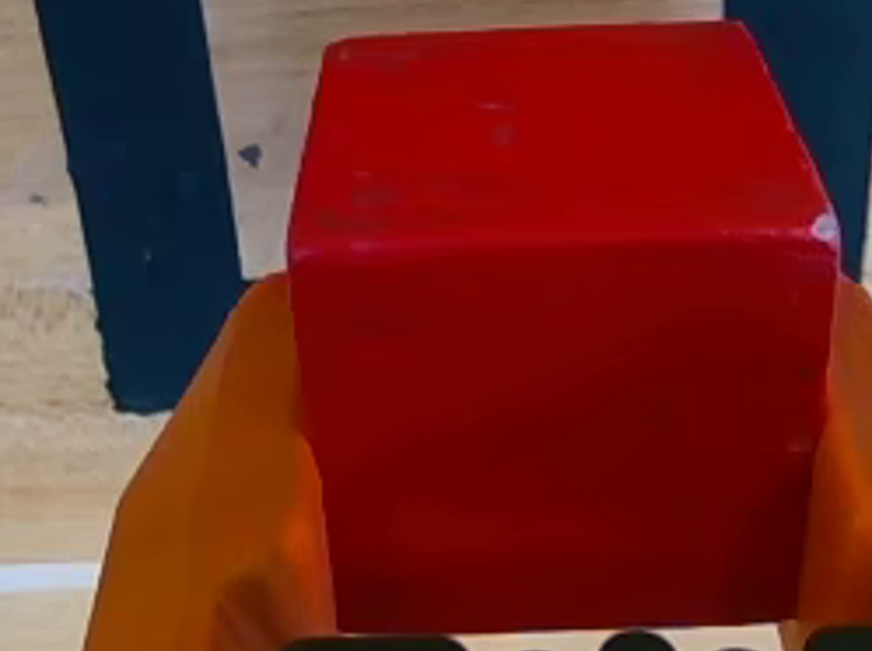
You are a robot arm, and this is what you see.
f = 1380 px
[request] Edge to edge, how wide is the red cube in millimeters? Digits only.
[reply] 40
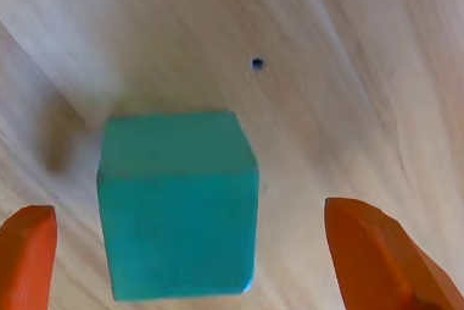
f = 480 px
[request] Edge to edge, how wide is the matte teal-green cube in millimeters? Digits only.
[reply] 40
